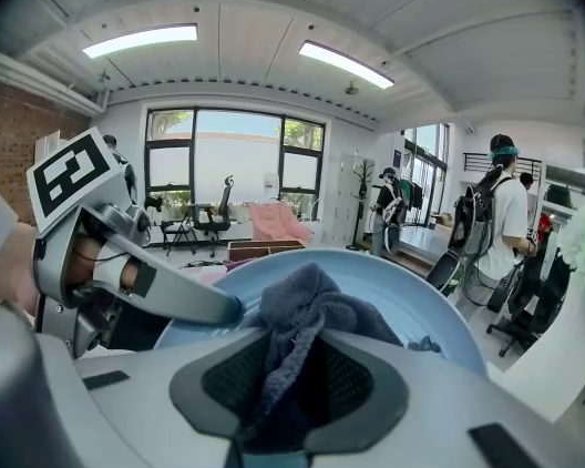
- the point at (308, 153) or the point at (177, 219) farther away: the point at (308, 153)
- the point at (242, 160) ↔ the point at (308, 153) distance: 1.4 metres
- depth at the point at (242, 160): 3.0 metres
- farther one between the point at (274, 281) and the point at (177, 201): the point at (177, 201)
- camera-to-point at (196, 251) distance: 2.6 metres
